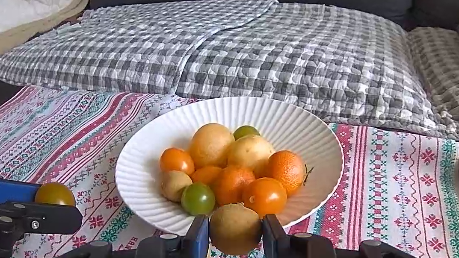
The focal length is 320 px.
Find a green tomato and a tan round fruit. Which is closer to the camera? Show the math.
Green tomato: pixel (198, 200), depth ≈ 24.6 cm
Tan round fruit: pixel (233, 225), depth ≈ 13.3 cm
Depths: 13.3 < 24.6
Closer: tan round fruit
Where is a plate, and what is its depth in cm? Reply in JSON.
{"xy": [285, 125], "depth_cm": 34.3}
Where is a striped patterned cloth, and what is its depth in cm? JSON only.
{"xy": [400, 194], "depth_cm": 27.6}
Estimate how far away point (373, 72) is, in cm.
39.4
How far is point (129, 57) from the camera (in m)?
0.499
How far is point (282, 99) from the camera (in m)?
0.407
